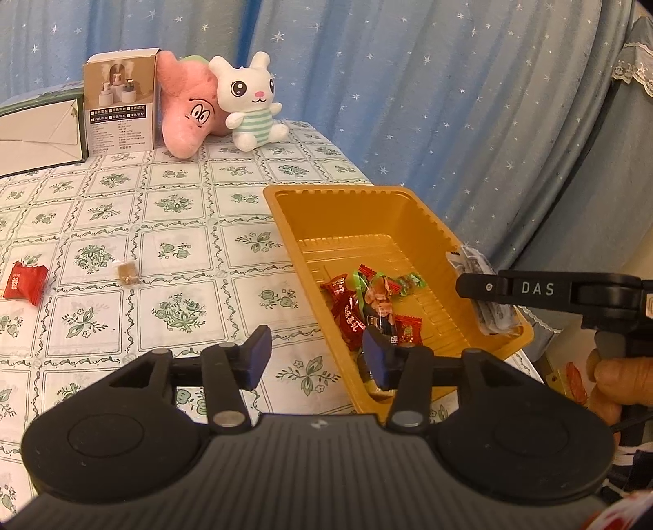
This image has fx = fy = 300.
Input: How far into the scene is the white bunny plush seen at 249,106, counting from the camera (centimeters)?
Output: 47.8 centimeters
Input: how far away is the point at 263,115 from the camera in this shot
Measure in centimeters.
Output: 50.7 centimeters
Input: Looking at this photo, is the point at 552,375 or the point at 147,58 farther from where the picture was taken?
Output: the point at 552,375
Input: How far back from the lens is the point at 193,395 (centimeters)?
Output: 21.0 centimeters
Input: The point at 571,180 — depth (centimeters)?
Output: 81.6 centimeters
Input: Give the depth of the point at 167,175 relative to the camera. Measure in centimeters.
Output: 41.9 centimeters
